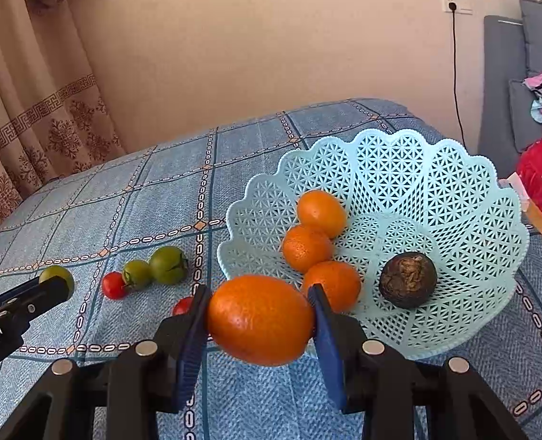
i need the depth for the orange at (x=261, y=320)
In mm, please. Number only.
96
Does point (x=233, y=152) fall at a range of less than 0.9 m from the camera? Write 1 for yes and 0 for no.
1
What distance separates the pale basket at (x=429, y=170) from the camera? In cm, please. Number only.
23.3
